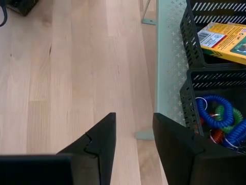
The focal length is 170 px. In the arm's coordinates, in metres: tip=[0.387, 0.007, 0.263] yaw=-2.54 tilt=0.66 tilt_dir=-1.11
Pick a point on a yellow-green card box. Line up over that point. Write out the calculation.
Yellow-green card box: pixel (239, 37)
Spot straight below the gripper: (111, 135)
Error right in the image ≈ 0.170 m
Error up in the image ≈ 0.132 m
Image right, in the arm's axes = (cos(yaw), sin(yaw)) = (cos(-2.54), sin(-2.54)) = (-0.824, -0.566)
Image up, in the arm's axes = (-sin(yaw), cos(yaw)) = (0.566, -0.824)
Move = error right × image right + error up × image up = 0.170 × (-0.824, -0.566) + 0.132 × (0.566, -0.824) = (-0.065, -0.205) m
New position = tip + move = (0.387, 0.007) + (-0.065, -0.205) = (0.322, -0.198) m
Length of the move = √((-0.065)² + (-0.205)²) = 0.215 m
Lined up already (within 0.02 m)? 0.215 ≥ 0.02, so no
